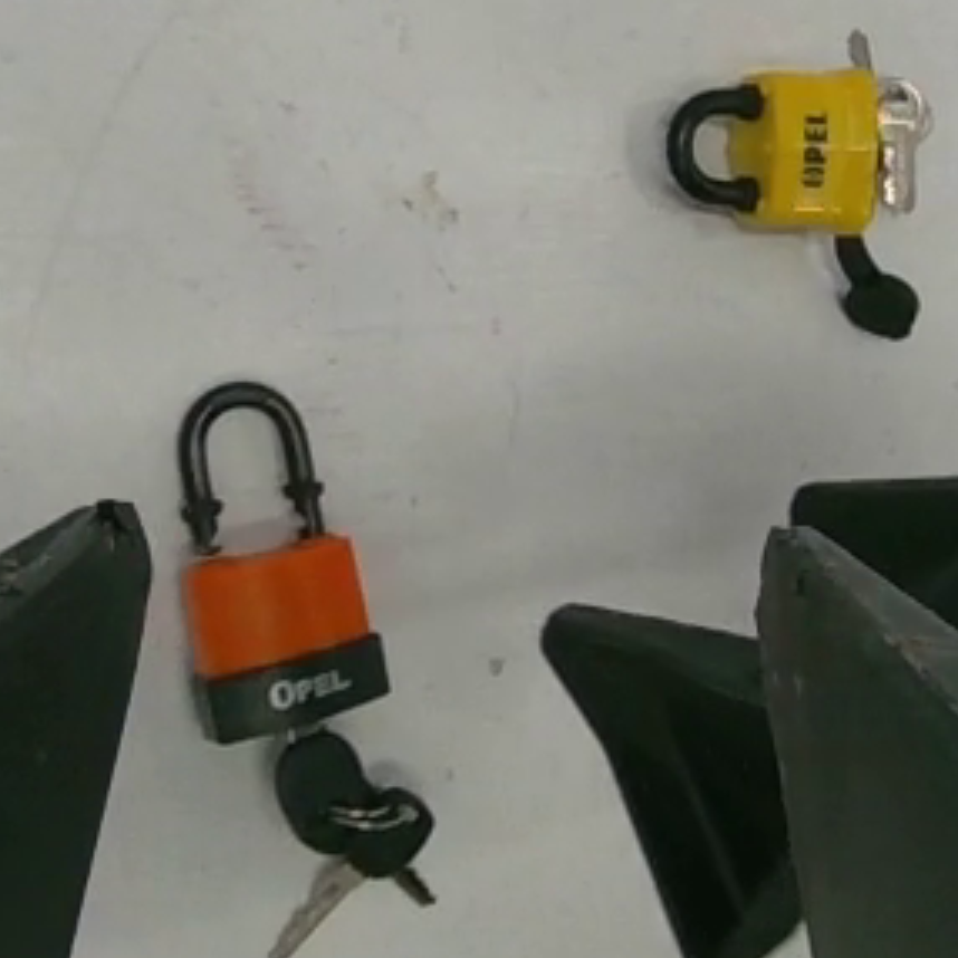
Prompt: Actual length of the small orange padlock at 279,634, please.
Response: It measures roughly 3.3 inches.

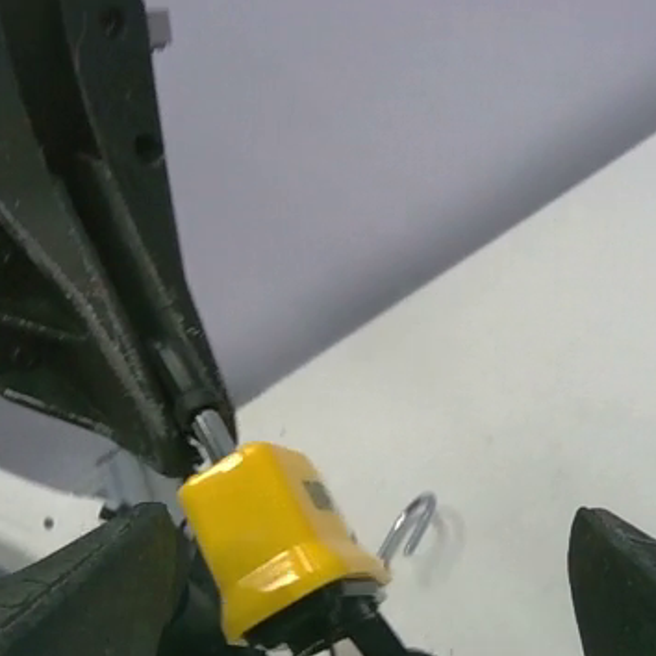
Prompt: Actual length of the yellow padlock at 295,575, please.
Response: It measures roughly 1.7 inches.

